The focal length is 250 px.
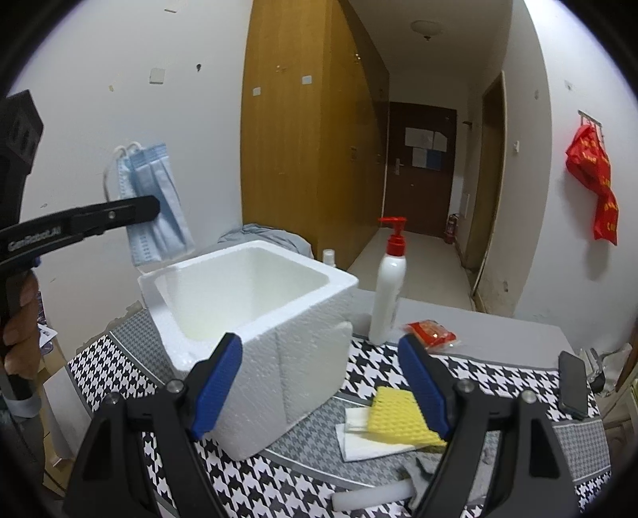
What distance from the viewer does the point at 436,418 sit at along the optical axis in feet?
0.223

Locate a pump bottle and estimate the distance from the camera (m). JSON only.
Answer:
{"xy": [389, 283], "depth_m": 0.325}

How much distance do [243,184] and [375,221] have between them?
6.880 feet

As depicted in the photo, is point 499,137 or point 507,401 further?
point 499,137

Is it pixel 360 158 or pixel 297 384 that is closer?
pixel 297 384

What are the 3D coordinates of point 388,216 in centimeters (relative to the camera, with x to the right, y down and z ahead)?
(108.0, -85.8, 366.3)

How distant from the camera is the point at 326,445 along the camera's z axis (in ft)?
0.716

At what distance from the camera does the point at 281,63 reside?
3.543 ft

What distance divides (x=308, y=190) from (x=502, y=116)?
1.975 m

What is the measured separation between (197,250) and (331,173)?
3.165ft

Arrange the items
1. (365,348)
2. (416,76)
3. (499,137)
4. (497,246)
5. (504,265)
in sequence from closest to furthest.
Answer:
(365,348) → (504,265) → (497,246) → (499,137) → (416,76)

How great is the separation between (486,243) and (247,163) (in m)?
2.432

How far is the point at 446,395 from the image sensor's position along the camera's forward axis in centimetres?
6.9

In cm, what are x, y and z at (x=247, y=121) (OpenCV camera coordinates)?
(-47.1, -98.1, 133.2)

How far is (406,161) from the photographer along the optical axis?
10.542ft

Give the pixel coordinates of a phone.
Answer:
(572, 385)

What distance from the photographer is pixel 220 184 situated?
1.366 m

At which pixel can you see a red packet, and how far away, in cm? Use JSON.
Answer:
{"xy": [433, 335], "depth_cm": 35.3}

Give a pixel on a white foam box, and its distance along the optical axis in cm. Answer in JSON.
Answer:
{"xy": [259, 331], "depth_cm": 15.7}

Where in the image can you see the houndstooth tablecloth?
(120, 375)

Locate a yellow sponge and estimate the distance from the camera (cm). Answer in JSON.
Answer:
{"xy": [395, 414], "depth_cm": 21.8}

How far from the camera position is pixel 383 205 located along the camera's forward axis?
3.631 meters

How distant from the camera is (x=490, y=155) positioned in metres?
1.852
